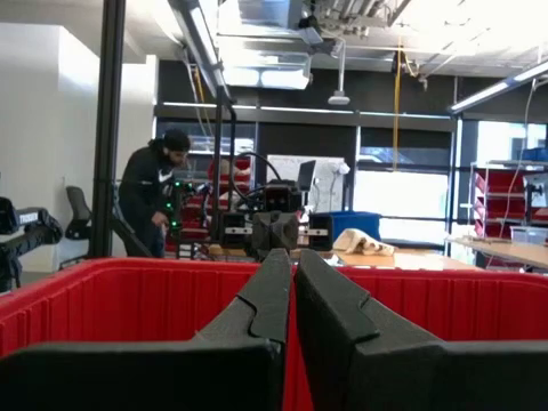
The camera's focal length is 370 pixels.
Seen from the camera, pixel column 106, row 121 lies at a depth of 75 centimeters.
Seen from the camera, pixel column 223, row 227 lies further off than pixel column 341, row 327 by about 56 centimeters.
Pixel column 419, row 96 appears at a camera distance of 534 centimeters.
